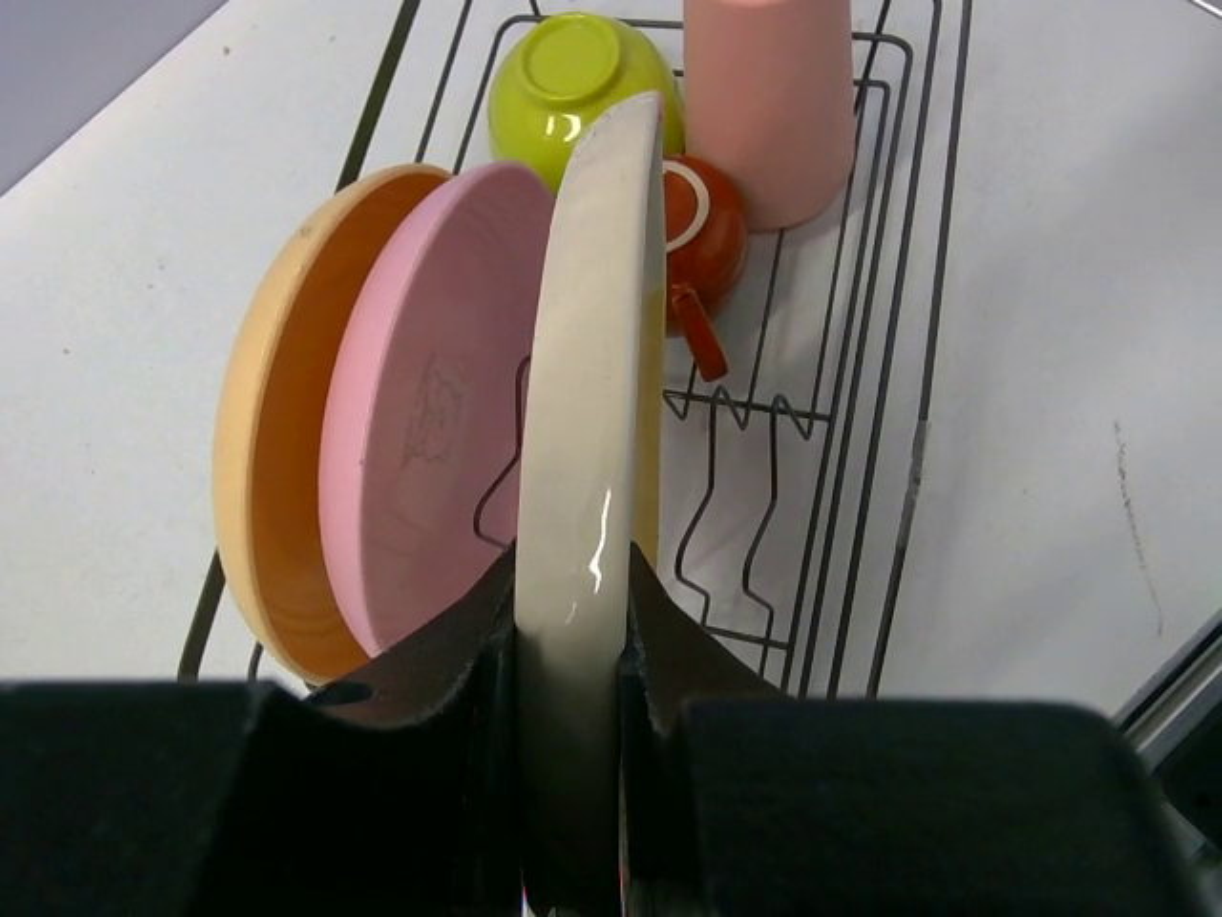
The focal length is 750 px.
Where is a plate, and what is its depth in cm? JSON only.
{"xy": [277, 377], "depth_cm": 20.1}
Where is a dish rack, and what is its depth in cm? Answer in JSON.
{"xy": [791, 453], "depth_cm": 37.4}
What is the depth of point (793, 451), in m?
0.374
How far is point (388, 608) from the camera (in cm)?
22.5
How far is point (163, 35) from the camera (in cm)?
51.8
